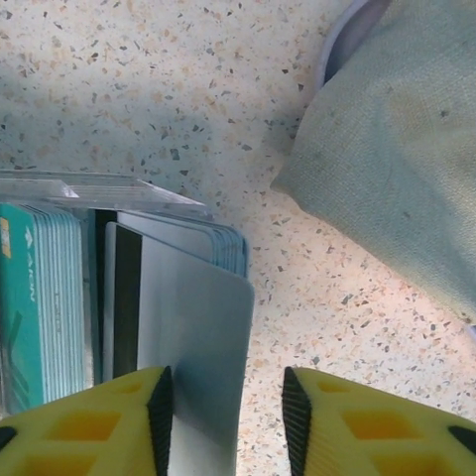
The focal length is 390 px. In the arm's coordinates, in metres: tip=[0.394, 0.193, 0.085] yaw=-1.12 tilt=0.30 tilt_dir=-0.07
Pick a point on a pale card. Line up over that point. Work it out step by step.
Pale card: at (195, 317)
Where the gripper would land: (228, 386)
Error right in the picture ≈ -0.008 m
Error up in the picture ≈ 0.020 m
Picture right, in the arm's axes = (cos(yaw), sin(yaw)) = (cos(-1.12), sin(-1.12)) = (0.436, -0.900)
Picture up, in the arm's axes = (-sin(yaw), cos(yaw)) = (0.900, 0.436)
Move = error right × picture right + error up × picture up = -0.008 × (0.436, -0.900) + 0.020 × (0.900, 0.436) = (0.015, 0.016) m
Goal = tip + move = (0.394, 0.193) + (0.015, 0.016) = (0.409, 0.209) m
Length of the move = √(0.015² + 0.016²) = 0.022 m
Lined up before moving (within 0.02 m)? 0.022 ≥ 0.02, so no
